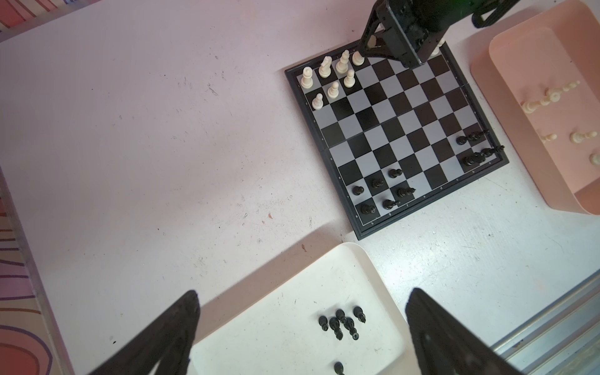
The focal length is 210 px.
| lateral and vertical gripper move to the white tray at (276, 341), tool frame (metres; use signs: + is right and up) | (-0.032, -0.212) |
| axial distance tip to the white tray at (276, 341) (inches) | 4.0 |
